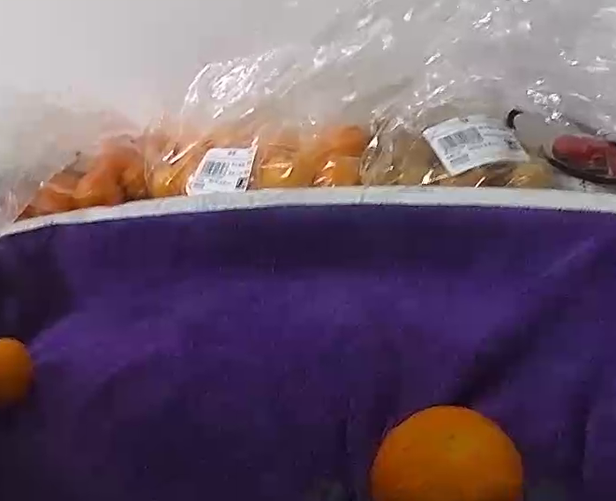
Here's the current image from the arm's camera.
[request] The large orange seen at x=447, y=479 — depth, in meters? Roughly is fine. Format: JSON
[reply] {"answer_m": 0.12}
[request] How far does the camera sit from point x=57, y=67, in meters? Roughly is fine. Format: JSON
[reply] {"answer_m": 0.47}
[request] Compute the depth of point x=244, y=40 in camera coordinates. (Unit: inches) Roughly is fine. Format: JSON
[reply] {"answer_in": 16}
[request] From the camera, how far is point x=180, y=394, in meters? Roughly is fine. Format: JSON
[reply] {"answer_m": 0.21}
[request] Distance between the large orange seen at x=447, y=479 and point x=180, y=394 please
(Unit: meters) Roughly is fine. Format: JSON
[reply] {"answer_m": 0.13}
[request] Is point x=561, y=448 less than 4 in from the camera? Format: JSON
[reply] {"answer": false}
